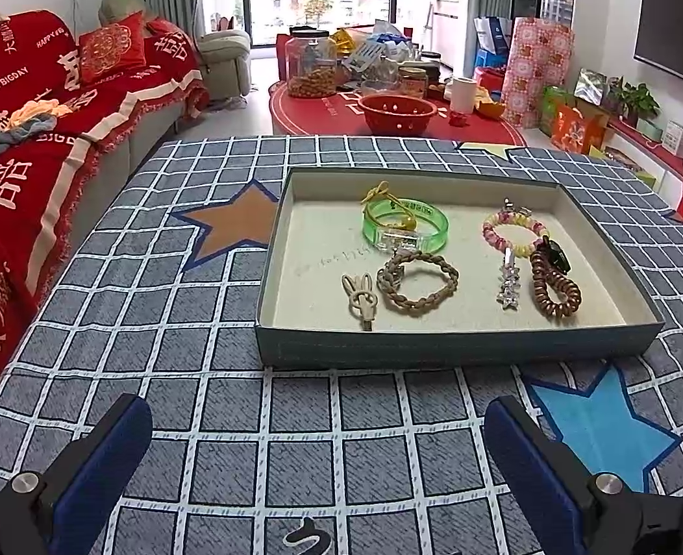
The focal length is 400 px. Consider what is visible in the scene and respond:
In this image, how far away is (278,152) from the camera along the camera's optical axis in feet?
1.621

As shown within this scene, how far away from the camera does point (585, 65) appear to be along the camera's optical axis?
210.3cm

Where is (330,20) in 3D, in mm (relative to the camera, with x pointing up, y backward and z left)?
(2975, -3958, 89)

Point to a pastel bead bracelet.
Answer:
[515, 232]

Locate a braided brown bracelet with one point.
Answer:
[419,282]

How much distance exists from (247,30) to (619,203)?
4662mm

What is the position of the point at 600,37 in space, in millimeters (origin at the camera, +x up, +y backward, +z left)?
(1623, -1942, -1794)

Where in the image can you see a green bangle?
(408, 223)

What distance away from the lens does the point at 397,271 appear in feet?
0.970

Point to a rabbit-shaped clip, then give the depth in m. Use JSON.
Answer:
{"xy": [360, 298], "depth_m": 0.276}

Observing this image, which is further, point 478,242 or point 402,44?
point 402,44

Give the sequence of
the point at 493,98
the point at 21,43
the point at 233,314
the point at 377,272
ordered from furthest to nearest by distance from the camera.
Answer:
the point at 493,98
the point at 21,43
the point at 377,272
the point at 233,314

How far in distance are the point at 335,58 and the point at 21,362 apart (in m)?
1.392

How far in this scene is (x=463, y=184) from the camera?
381 millimetres

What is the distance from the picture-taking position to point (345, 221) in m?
0.360

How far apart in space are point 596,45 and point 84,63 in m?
3.165

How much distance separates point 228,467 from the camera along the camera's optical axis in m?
0.185

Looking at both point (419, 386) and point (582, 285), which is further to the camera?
point (582, 285)

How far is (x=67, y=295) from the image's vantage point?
27.7 cm

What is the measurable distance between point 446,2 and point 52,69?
12.266ft

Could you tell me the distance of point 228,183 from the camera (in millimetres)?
423

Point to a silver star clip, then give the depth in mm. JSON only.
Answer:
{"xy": [508, 283], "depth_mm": 290}

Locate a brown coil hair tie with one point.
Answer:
(555, 290)
